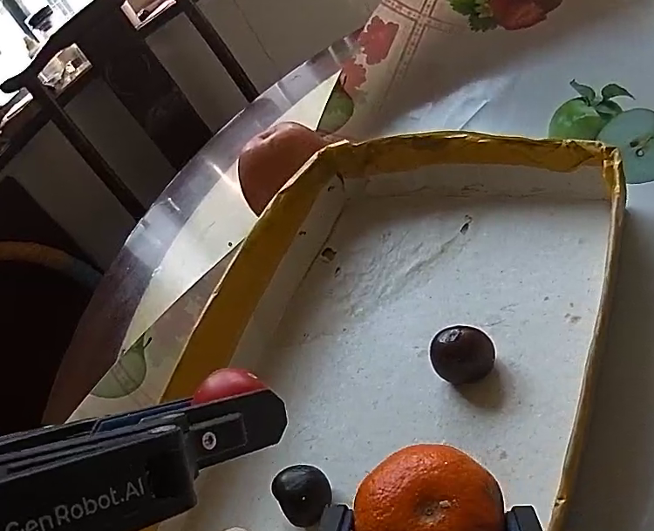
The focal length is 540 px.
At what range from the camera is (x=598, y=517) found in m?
0.16

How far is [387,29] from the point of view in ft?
1.33

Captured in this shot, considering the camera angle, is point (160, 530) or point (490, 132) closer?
point (160, 530)

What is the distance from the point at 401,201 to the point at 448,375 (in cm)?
14.1

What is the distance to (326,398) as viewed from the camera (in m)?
0.26

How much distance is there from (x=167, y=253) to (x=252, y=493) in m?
0.34

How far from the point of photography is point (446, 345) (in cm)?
22.3

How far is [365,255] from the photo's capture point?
317 mm

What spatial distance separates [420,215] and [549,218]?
78 mm

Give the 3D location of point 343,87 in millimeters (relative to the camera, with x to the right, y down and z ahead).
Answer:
(8, -144, 417)

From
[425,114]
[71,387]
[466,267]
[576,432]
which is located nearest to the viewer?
[576,432]

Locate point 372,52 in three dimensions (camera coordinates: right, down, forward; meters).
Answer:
(0.030, -0.174, 0.412)

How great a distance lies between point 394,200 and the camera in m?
0.34

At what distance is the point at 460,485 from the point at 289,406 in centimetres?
17.6

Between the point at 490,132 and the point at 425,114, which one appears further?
the point at 425,114

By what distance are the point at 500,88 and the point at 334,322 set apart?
0.21 m

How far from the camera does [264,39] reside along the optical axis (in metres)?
1.24

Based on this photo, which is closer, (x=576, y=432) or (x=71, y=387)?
(x=576, y=432)

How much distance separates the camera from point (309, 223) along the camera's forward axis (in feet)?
1.09

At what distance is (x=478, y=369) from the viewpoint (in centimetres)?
21.9

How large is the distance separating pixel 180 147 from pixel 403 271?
3.249 feet

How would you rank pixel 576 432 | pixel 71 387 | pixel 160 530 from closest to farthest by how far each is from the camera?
pixel 576 432 → pixel 160 530 → pixel 71 387

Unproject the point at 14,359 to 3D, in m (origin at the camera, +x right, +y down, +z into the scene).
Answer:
(-0.794, 0.185, 1.173)
